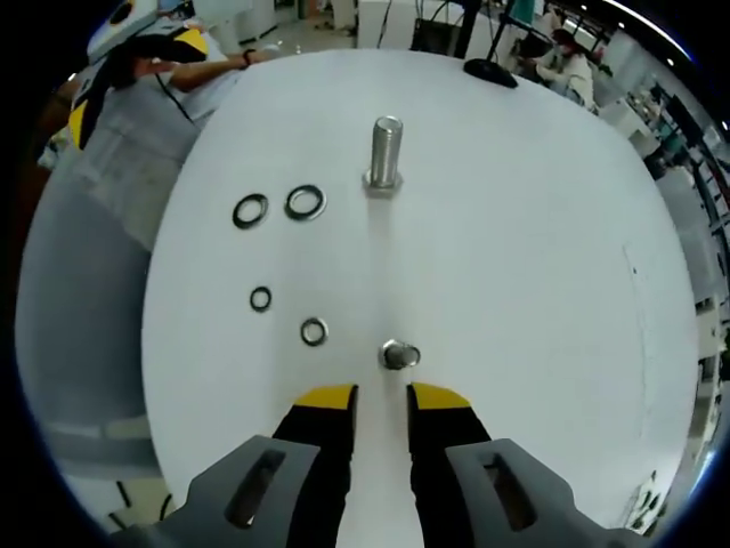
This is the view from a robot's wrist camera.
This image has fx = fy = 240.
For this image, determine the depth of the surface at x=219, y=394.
Around 13.5 cm.

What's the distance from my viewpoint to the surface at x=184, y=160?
Around 21.0 cm.

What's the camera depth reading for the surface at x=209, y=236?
Around 17.2 cm.

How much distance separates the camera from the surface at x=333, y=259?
Around 16.9 cm.

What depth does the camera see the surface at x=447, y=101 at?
Around 24.4 cm.

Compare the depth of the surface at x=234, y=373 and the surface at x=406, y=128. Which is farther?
The surface at x=406, y=128.

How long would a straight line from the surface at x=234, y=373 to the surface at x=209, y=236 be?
Around 11.6 cm.

